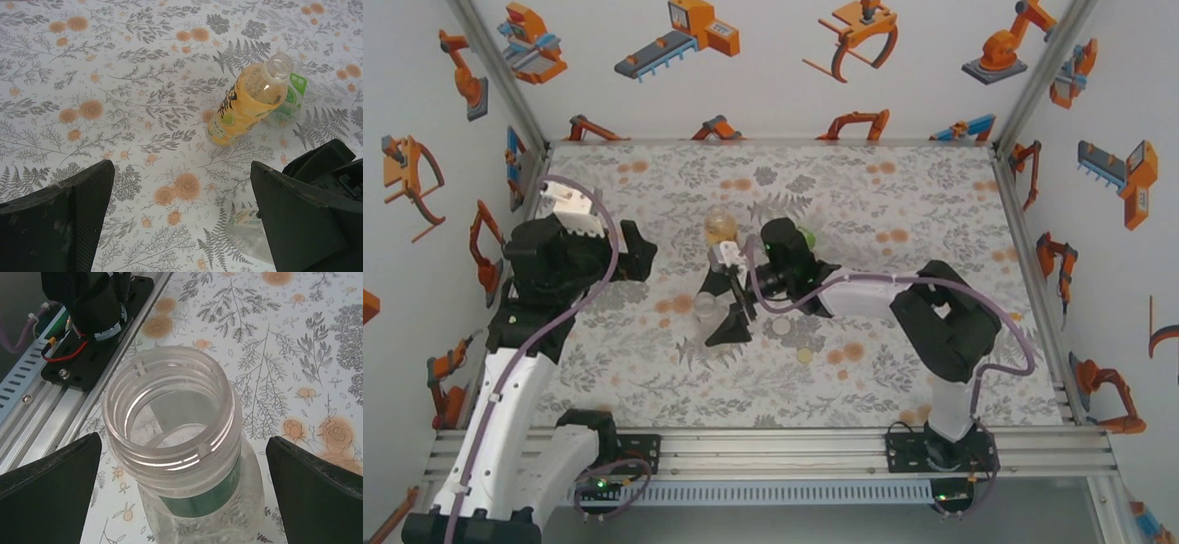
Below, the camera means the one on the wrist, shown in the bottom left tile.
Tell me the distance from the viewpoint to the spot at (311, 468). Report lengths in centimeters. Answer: 10.0 centimeters
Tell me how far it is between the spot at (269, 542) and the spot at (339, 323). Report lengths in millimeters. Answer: 261 millimeters
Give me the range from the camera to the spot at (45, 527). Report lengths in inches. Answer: 3.7 inches
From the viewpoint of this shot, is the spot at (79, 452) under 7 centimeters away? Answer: no
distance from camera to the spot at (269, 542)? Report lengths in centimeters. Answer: 23.7 centimeters
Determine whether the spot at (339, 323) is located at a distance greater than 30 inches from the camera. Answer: no
